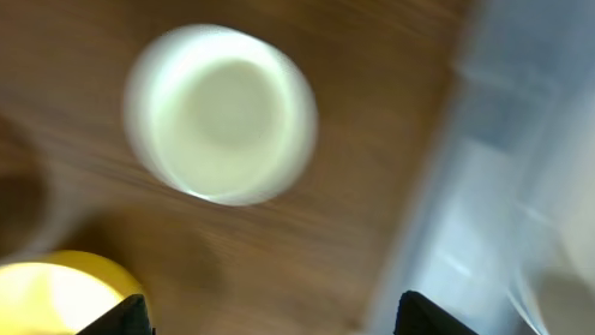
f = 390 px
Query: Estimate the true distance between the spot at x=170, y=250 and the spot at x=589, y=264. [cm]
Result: In the real scene, the spot at x=170, y=250 and the spot at x=589, y=264 are separated by 31.2 centimeters, point to point.
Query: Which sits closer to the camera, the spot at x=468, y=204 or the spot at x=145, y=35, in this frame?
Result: Between the spot at x=145, y=35 and the spot at x=468, y=204, the nearer to the camera turns out to be the spot at x=145, y=35.
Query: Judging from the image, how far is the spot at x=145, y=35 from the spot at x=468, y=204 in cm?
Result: The real-world distance between the spot at x=145, y=35 and the spot at x=468, y=204 is approximately 25.1 centimeters.
